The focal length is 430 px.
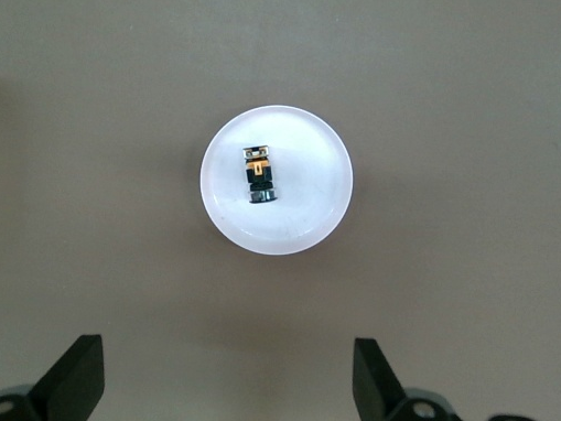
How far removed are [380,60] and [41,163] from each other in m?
0.43

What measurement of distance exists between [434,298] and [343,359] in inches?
5.77

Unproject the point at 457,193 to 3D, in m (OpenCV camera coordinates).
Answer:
(0.218, -0.021, 0.534)

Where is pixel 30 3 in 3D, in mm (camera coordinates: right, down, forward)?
(-292, -241, 471)

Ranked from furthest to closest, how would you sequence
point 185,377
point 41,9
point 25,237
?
point 185,377 → point 25,237 → point 41,9

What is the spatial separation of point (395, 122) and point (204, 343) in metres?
0.38

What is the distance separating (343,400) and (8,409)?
563 mm

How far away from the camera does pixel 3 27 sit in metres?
0.48

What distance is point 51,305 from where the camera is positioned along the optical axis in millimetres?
565

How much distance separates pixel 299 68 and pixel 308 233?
199 millimetres

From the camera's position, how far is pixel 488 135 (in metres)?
0.52

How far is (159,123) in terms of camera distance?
1.667 feet

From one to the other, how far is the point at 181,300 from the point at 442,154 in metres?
0.38

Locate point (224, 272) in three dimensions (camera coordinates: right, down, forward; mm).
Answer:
(-74, 81, 556)

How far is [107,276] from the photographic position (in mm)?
555

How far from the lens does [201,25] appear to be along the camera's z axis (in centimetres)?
48.1

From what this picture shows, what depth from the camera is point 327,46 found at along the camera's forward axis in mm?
489

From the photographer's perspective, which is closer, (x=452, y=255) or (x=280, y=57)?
(x=280, y=57)

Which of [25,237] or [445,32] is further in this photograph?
[25,237]

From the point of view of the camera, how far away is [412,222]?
21.34 inches

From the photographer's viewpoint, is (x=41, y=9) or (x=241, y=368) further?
(x=241, y=368)

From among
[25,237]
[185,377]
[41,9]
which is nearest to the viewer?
[41,9]

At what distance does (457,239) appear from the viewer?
548 mm
